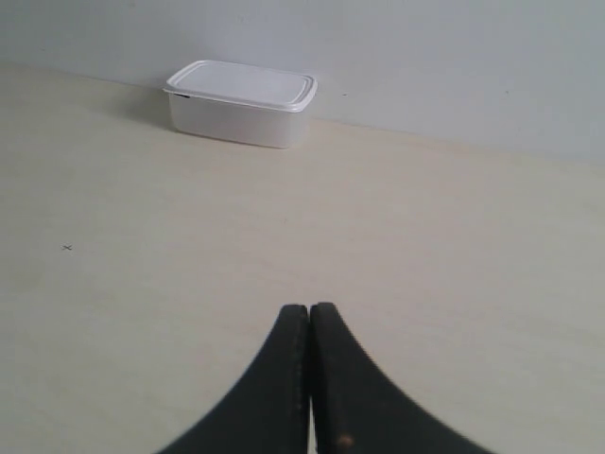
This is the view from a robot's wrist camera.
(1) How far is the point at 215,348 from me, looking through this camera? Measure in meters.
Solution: Maybe 0.341 m.
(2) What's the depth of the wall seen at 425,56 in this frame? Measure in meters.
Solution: Maybe 0.638 m.
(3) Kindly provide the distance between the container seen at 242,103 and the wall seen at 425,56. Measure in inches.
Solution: 10.2 in
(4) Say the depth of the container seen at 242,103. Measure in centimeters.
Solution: The depth is 58.8 cm.
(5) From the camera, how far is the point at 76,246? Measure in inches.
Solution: Around 16.6 in.
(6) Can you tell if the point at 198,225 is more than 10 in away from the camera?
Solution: Yep
